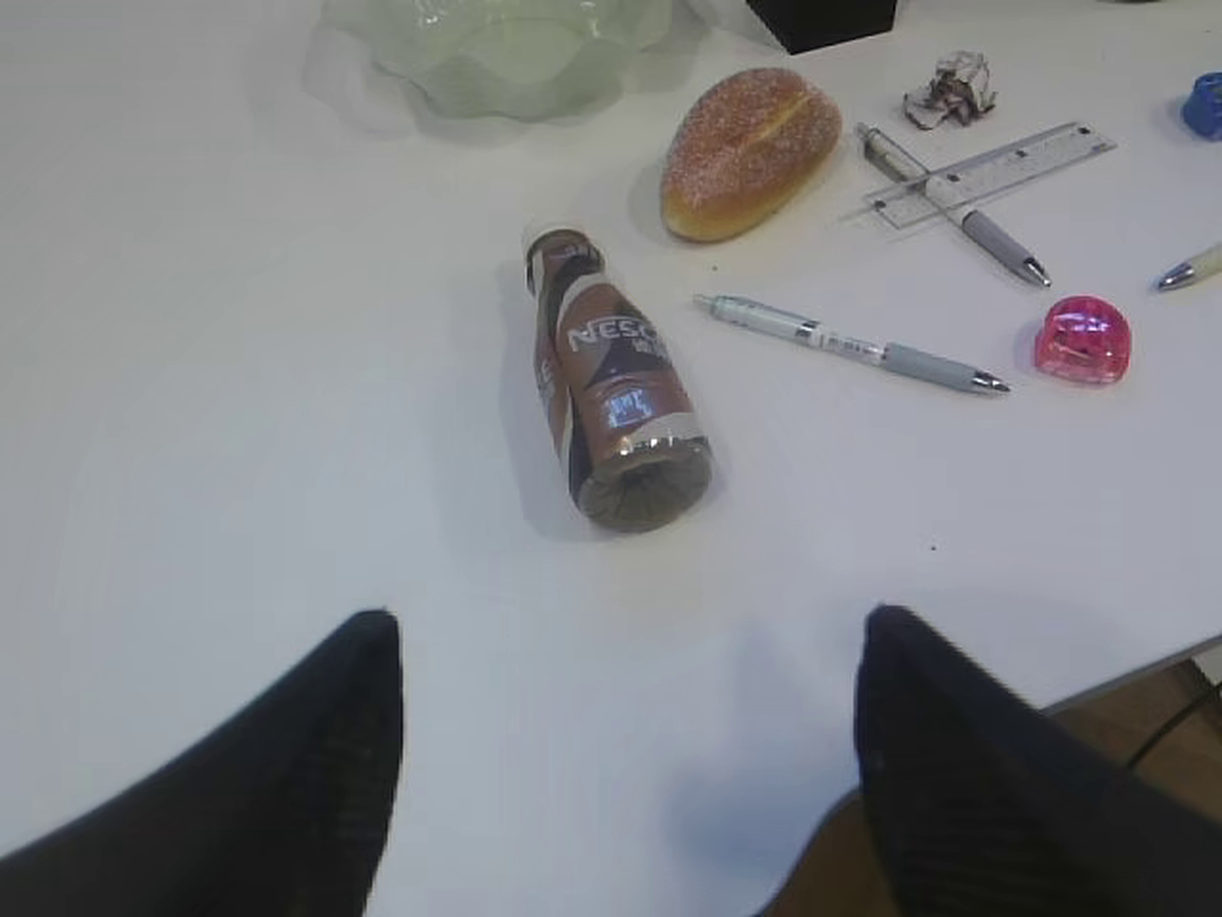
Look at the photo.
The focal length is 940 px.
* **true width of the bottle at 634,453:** 5.5 centimetres.
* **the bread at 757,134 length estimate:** 10.0 centimetres.
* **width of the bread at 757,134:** 6.6 centimetres.
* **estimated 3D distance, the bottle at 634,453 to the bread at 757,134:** 19.9 centimetres.
